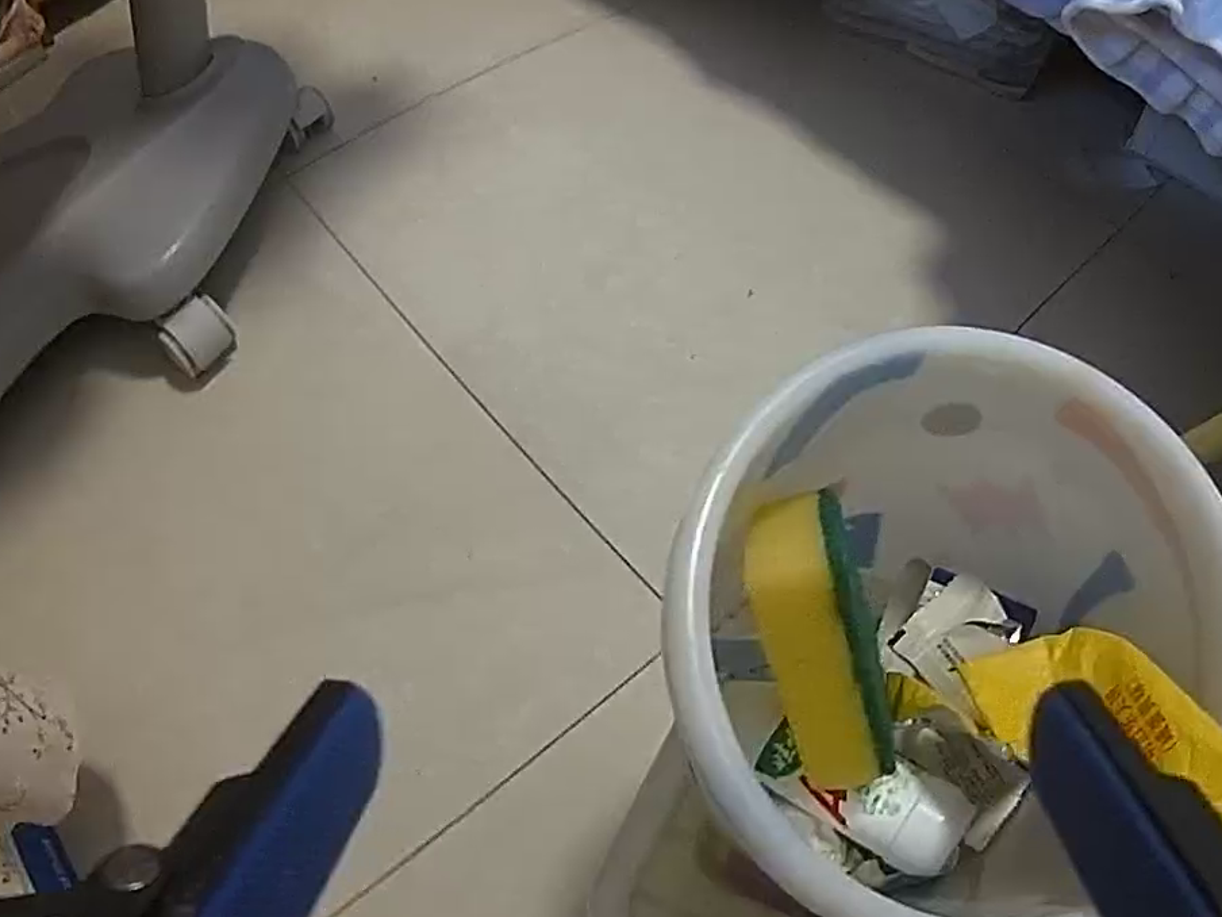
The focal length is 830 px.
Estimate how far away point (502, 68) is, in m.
0.80
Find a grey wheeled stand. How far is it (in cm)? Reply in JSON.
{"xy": [110, 202], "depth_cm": 53.7}
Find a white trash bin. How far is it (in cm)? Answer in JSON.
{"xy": [980, 452], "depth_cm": 29.5}
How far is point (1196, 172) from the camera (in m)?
0.78
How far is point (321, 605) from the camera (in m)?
0.51
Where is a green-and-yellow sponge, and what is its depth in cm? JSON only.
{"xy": [807, 612], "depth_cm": 23.2}
